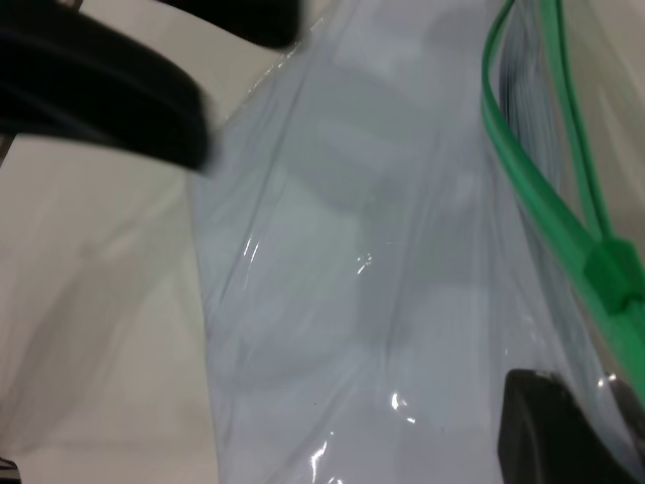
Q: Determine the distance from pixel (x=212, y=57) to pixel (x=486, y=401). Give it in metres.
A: The distance is about 0.280 m.
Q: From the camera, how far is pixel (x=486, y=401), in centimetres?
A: Looks like 18.9 cm.
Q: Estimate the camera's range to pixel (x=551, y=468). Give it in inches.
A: Looks like 3.5 in.
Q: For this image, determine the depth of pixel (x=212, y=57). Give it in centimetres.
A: Maybe 38.2 cm.
